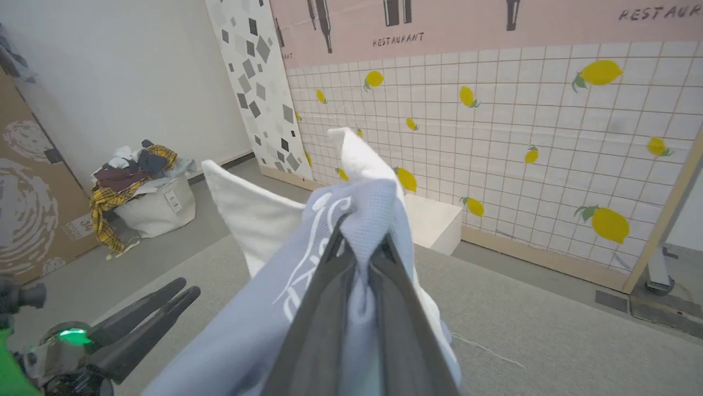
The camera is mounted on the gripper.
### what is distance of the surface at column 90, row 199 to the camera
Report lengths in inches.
46.5 in

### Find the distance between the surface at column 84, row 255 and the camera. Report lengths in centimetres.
135.6 cm

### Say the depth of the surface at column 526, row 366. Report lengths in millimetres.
276 mm

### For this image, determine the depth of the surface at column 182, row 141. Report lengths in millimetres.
1806 mm

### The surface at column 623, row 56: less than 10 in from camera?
no

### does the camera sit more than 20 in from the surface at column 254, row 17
yes

